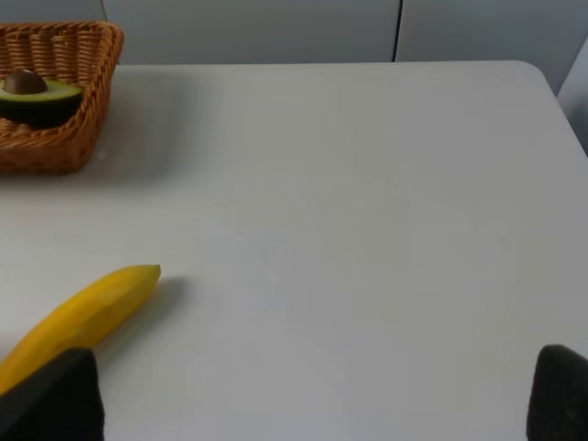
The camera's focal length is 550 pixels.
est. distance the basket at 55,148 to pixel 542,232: 42 centimetres
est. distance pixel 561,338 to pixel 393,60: 49 centimetres
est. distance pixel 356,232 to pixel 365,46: 38 centimetres
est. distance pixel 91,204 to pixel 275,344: 22 centimetres
